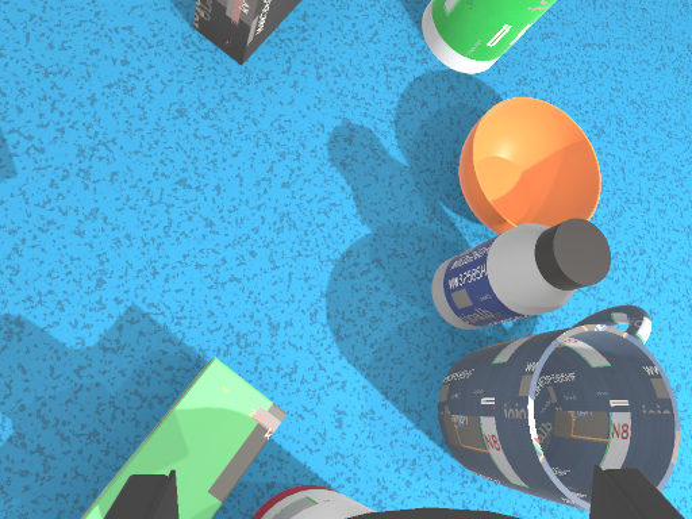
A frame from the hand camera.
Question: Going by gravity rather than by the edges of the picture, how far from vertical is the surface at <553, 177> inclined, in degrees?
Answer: About 37 deg.

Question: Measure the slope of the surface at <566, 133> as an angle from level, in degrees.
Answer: About 84 deg.

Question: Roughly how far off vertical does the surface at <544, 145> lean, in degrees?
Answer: About 30 deg.

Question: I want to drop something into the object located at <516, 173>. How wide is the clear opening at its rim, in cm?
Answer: About 8.3 centimetres.

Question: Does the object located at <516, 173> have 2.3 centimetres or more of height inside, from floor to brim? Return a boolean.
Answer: True

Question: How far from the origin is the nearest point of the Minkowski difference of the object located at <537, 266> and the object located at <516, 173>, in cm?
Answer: About 0.8 centimetres.

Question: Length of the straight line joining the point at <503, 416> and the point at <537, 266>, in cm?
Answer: About 6.8 centimetres.

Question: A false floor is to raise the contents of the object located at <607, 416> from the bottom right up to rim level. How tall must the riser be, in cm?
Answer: About 8.1 centimetres.

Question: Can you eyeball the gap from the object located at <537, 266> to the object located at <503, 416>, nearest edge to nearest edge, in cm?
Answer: About 0.9 centimetres.

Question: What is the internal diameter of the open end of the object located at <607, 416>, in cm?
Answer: About 7.4 centimetres.

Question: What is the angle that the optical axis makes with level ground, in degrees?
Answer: About 68 deg.

